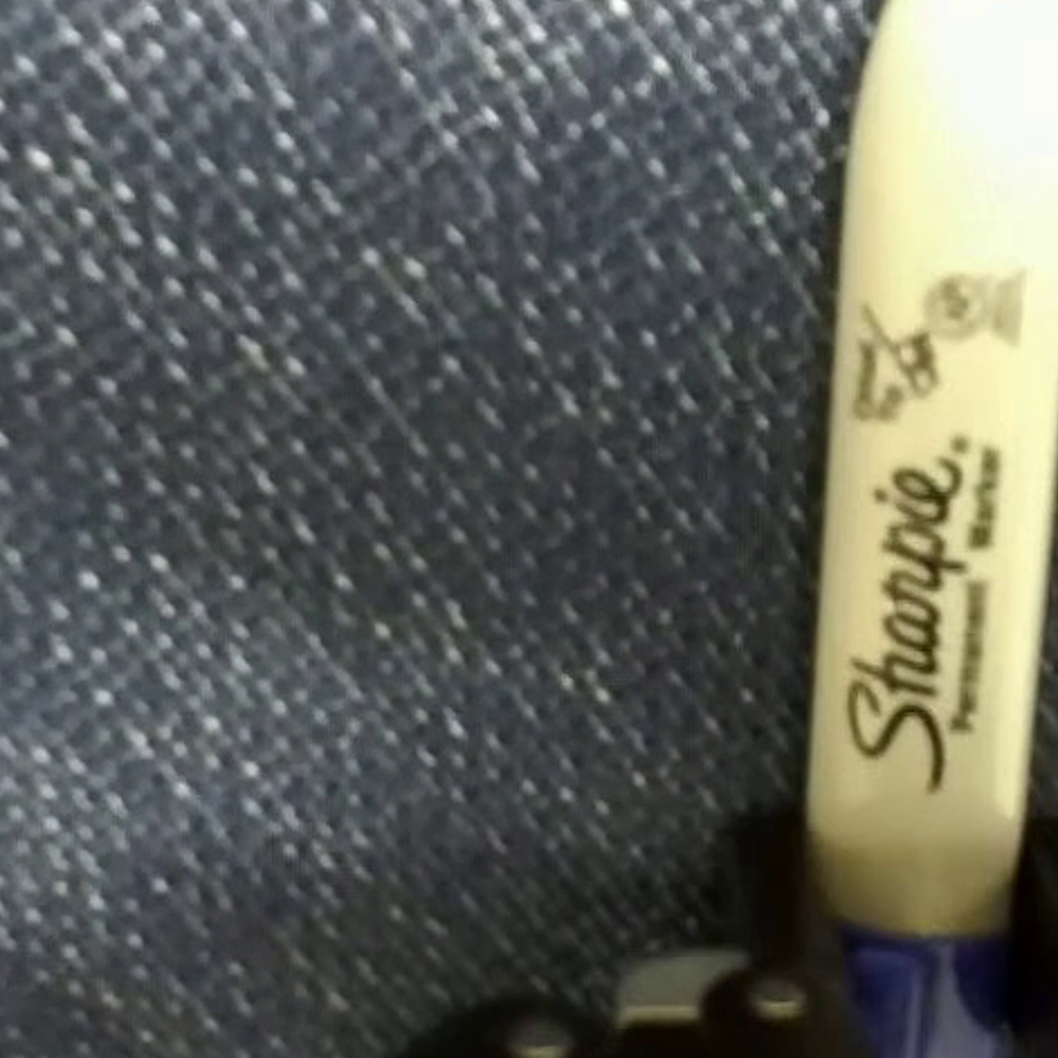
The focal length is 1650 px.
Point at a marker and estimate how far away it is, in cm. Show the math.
Position in the image: (964, 126)
Edge pixels: (825, 546), (1045, 564)
Apparent size = √((1045 - 825)² + (564 - 546)²) = 221 px
Physical size ≈ 2.0 cm
Depth = focal length × physical size / apparent size = 1650 × 2.0 / 221 = 14.9 cm
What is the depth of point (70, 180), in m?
0.150
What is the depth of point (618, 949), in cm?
17.9
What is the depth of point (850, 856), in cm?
16.1
